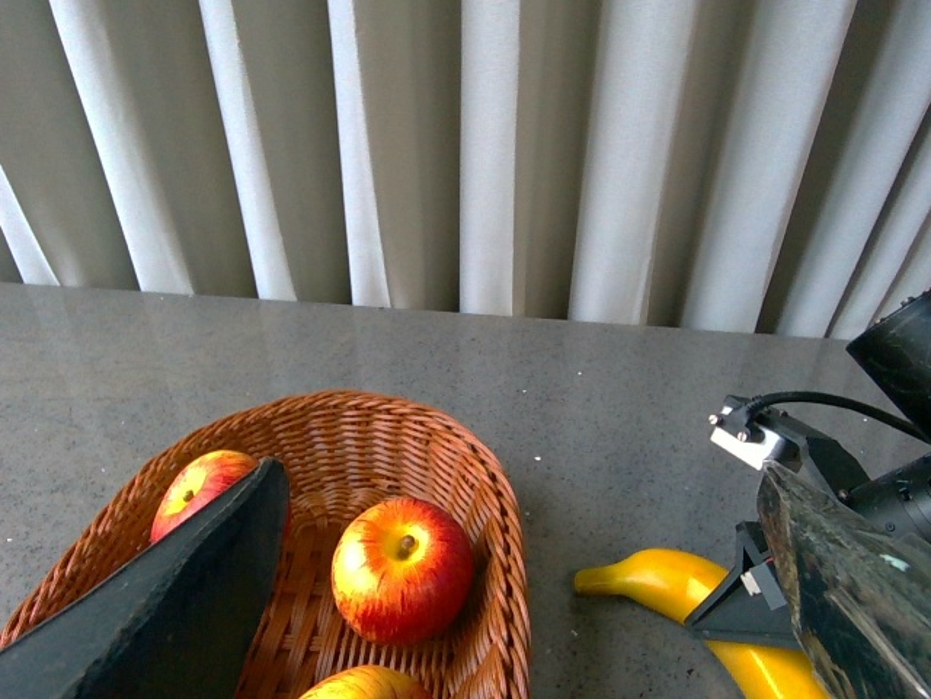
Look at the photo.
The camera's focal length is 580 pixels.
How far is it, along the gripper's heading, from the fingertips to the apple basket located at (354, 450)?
249 mm ahead.

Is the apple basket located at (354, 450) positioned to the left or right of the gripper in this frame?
Left, judging by the image.

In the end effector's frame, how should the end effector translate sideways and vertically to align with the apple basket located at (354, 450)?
Shift 87 mm left and 197 mm down.

